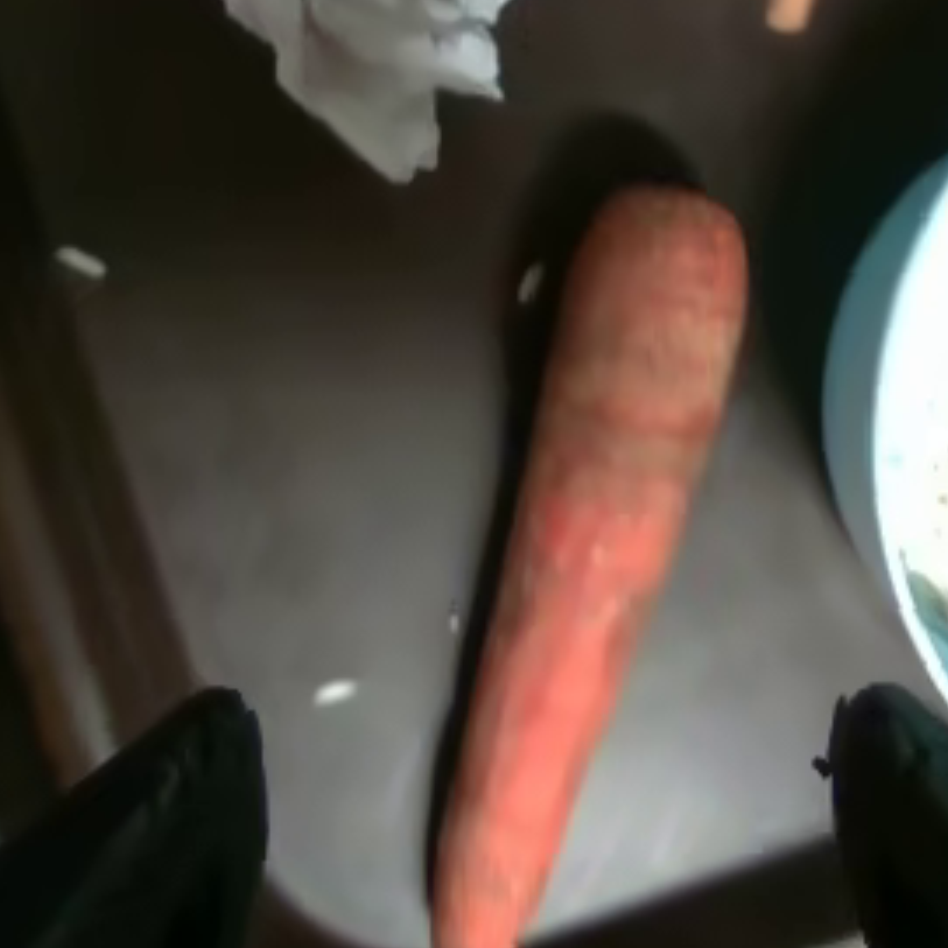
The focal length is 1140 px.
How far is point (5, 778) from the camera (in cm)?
17.3
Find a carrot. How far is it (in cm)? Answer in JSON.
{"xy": [659, 278], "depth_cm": 15.9}
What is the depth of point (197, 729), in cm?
8.7
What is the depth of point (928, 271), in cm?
14.4
